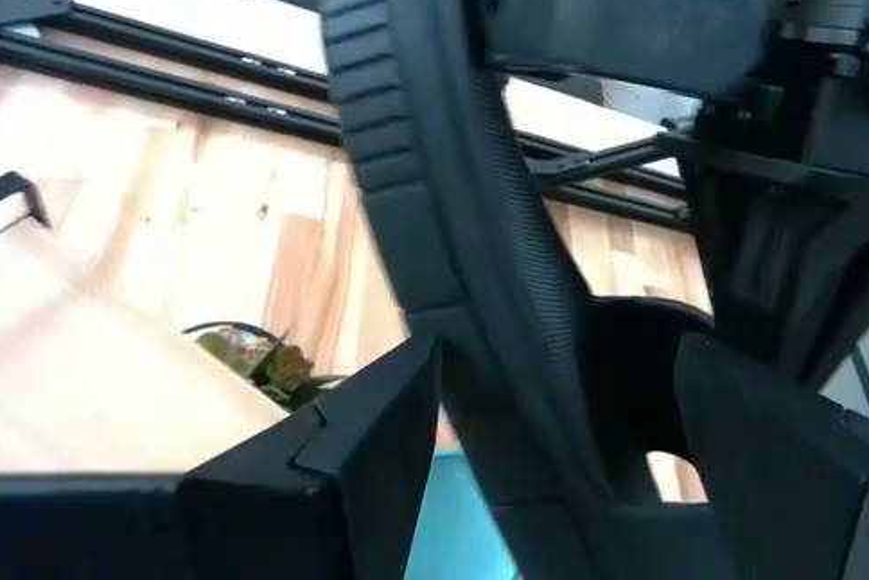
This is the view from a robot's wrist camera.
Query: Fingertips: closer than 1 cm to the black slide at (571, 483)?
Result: No.
